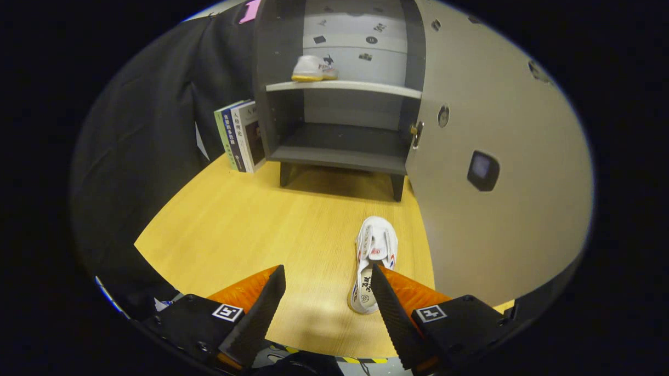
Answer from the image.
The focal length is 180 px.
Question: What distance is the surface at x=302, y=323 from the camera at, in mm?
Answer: 216mm

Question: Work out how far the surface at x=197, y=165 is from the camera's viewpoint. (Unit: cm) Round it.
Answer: 81cm

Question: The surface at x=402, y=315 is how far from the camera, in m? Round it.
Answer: 0.06m

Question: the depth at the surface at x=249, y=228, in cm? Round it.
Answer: 38cm

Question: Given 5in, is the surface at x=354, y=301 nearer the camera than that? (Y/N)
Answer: N

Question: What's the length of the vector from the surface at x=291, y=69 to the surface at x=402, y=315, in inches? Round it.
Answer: 23in

